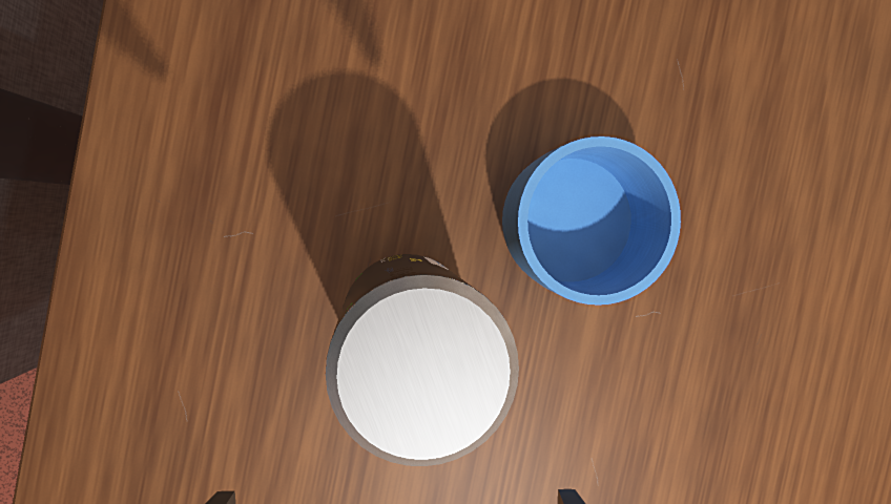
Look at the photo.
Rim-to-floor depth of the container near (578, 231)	4cm
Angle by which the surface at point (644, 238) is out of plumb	3°
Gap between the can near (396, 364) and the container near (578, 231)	3cm
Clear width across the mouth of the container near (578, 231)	7cm
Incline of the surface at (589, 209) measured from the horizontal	0°
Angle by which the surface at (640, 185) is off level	88°
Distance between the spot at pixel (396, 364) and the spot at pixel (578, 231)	16cm
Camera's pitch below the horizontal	83°
